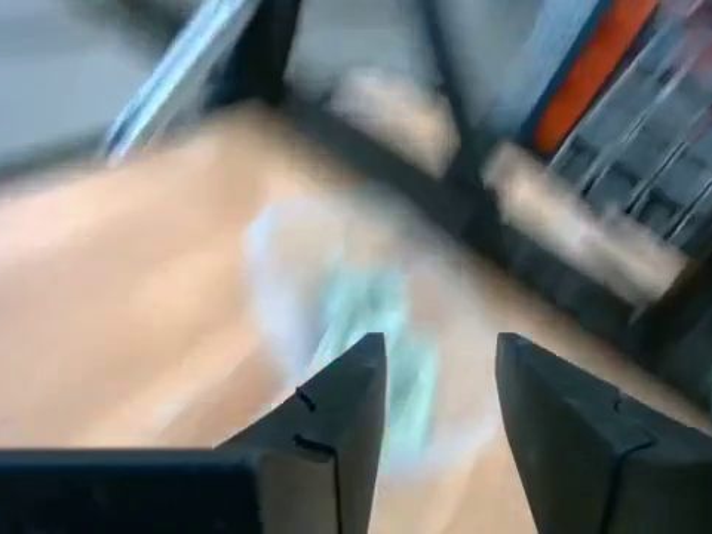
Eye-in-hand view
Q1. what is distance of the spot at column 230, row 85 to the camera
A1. From where the picture was taken, the spot at column 230, row 85 is about 37.3 centimetres away.

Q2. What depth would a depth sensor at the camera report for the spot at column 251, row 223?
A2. The spot at column 251, row 223 sits 30.1 centimetres from the camera.

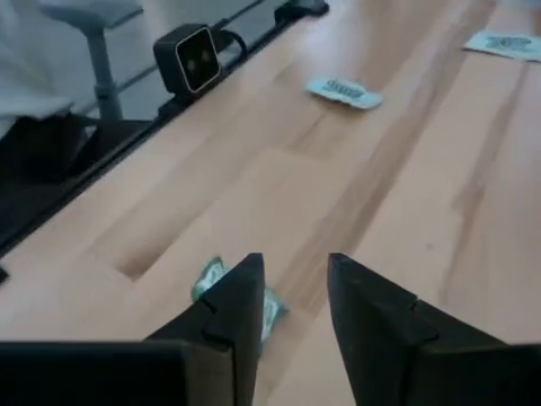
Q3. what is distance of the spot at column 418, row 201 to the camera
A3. From where the picture was taken, the spot at column 418, row 201 is about 21.3 centimetres away.

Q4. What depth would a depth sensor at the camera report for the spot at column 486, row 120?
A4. The spot at column 486, row 120 sits 25.6 centimetres from the camera.

